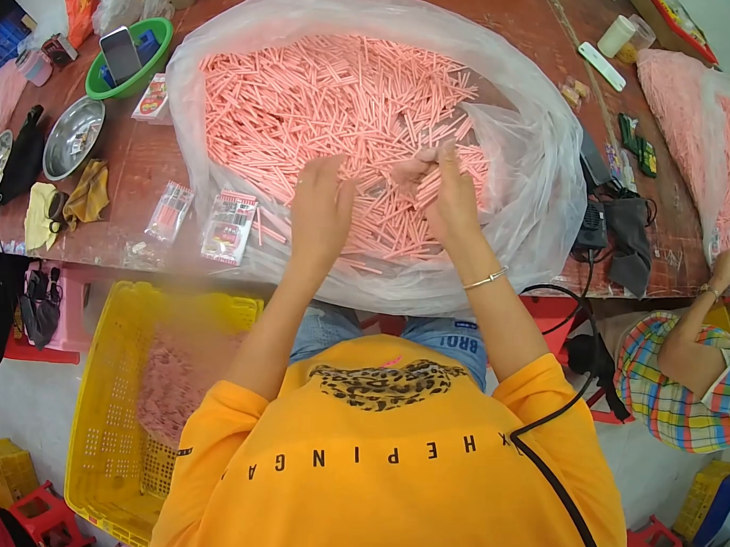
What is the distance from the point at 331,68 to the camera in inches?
17.39

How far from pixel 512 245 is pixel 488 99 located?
0.282 meters

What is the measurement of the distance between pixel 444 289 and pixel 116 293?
706 millimetres

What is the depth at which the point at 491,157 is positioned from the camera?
0.469 meters

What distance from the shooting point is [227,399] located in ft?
1.071

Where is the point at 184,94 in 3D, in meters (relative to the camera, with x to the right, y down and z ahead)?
(-0.261, -0.262, 0.373)

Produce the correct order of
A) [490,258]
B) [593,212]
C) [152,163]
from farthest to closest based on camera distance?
[152,163], [593,212], [490,258]

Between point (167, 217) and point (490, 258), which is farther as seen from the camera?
point (167, 217)

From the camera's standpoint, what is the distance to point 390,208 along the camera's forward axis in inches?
18.41

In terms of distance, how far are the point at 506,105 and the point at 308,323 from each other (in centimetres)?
55.1

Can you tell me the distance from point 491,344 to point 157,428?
2.634 feet

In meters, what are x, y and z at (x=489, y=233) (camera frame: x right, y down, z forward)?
(0.180, -0.057, 0.448)

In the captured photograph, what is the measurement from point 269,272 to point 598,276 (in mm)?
554

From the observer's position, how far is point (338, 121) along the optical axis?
0.477m

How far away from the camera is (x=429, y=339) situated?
1.981ft

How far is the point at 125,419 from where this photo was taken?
0.610 m

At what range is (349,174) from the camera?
0.470m

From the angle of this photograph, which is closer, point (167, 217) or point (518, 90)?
point (518, 90)

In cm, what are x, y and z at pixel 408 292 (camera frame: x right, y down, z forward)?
(6.1, 2.7, 45.3)

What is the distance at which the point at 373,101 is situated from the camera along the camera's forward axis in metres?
0.472

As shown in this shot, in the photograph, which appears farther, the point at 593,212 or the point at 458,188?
the point at 593,212

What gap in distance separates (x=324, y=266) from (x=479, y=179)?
286 mm

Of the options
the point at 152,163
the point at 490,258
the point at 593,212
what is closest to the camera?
the point at 490,258
